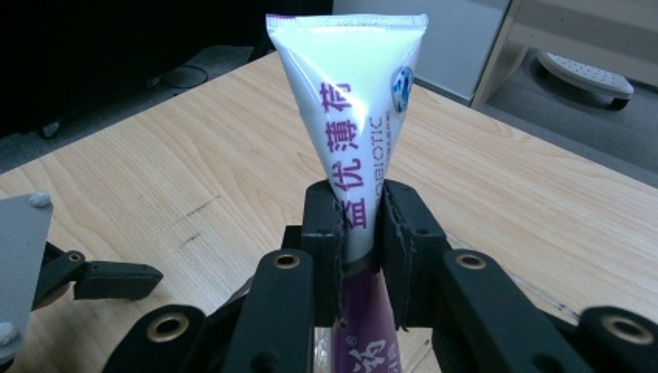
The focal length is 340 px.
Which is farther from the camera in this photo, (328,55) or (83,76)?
(83,76)

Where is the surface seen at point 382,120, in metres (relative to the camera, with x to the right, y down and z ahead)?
(0.014, -0.017, 0.086)

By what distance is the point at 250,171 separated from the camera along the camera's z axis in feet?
0.940

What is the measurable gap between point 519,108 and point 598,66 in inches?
15.38

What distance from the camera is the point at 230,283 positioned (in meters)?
0.222

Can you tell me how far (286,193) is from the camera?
0.271m

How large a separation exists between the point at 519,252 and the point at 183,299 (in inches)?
9.23

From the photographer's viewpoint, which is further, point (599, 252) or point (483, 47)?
point (483, 47)

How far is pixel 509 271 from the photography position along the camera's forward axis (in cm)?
23.4

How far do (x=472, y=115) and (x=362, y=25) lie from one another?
31.0cm

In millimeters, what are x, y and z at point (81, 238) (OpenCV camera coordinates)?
(-174, 36, 237)

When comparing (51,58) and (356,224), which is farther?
(51,58)

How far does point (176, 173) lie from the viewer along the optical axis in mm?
282

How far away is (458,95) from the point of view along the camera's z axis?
133.9 cm

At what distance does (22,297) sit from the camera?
0.324ft

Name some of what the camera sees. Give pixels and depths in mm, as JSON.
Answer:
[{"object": "white toothpaste tube", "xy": [353, 101], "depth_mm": 84}]

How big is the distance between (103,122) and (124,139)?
116.9 centimetres

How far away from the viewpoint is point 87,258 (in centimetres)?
22.6
